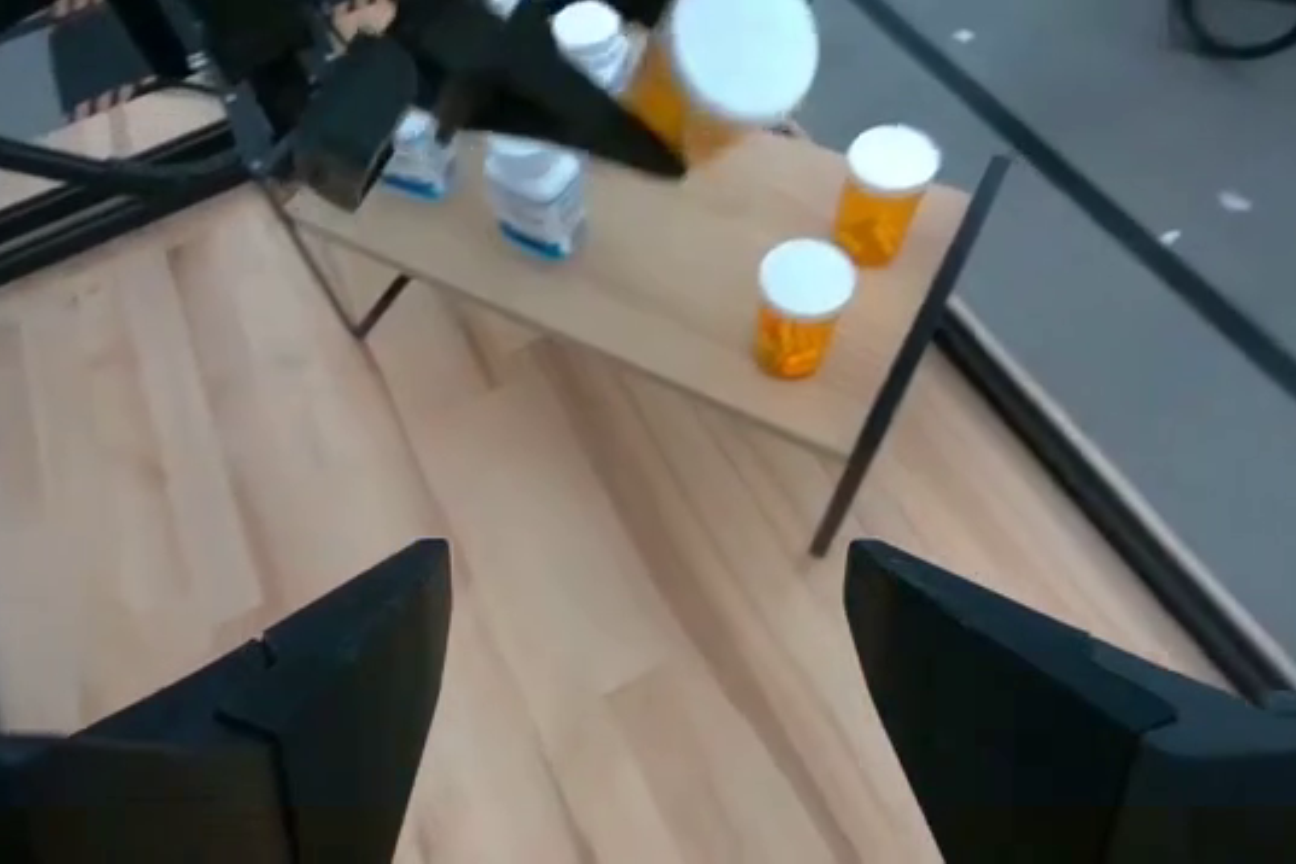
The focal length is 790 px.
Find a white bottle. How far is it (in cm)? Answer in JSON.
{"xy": [532, 172], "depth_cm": 41.5}
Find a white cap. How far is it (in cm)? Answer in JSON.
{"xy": [742, 34], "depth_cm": 21.7}
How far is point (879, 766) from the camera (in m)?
0.465
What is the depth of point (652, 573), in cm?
53.3
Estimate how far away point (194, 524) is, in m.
0.585
